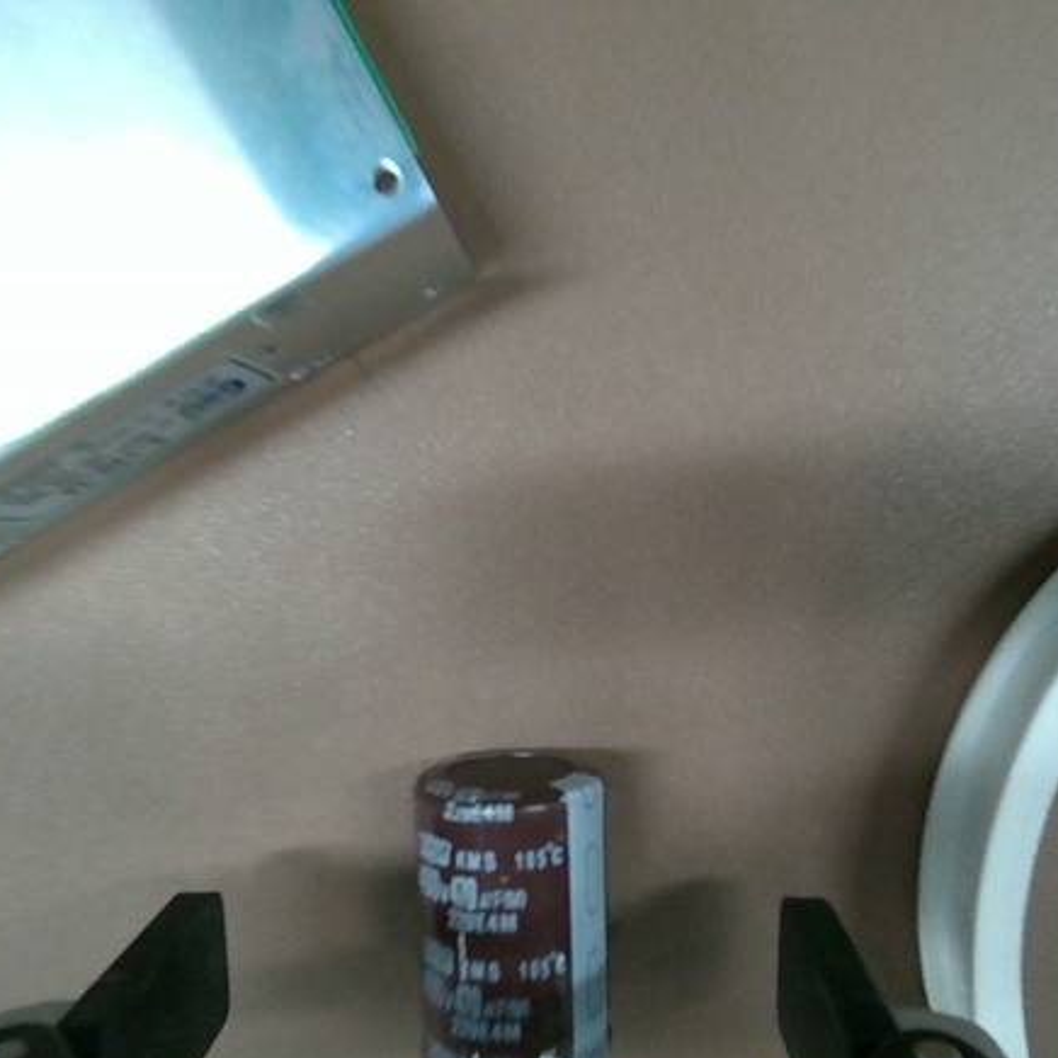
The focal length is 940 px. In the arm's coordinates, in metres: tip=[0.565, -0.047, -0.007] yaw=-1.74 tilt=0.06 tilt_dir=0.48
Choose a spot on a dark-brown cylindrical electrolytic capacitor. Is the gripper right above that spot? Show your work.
Dark-brown cylindrical electrolytic capacitor: pixel (508, 920)
Where the gripper would land: (502, 948)
Offset right in the image ≈ 0.004 m
Offset up in the image ≈ 0.016 m
Image right, in the arm's axes = (cos(yaw), sin(yaw)) = (cos(-1.74), sin(-1.74)) = (-0.168, -0.986)
Image up, in the arm's axes = (-sin(yaw), cos(yaw)) = (0.986, -0.168)
Move = offset right · image right + offset up · image up = 0.004 · (-0.168, -0.986) + 0.016 · (0.986, -0.168) = (0.015, -0.007) m
Target = tip + move = (0.565, -0.047) + (0.015, -0.007) = (0.580, -0.054) m
Distance to move = √(0.015² + (-0.007)²) = 0.017 m
Lined up (within 0.02 m)? 0.017 < 0.02, so yes
